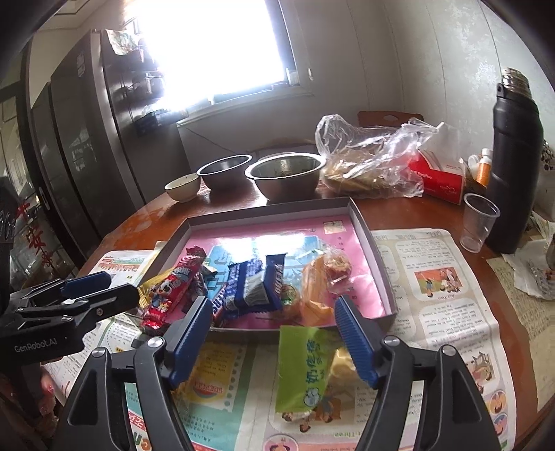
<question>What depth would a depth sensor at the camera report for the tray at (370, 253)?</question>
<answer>I'd say 24.3 cm.</answer>
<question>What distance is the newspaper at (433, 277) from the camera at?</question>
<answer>It's roughly 21.2 cm from the lens.</answer>
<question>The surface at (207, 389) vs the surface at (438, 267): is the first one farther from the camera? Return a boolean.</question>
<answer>False</answer>
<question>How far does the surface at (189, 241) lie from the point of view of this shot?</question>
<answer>Looks like 36.2 cm.</answer>
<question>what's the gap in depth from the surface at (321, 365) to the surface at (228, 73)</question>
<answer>It's 92.2 cm farther away.</answer>
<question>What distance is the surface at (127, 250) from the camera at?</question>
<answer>The camera is 41.0 cm from the surface at (127, 250).</answer>
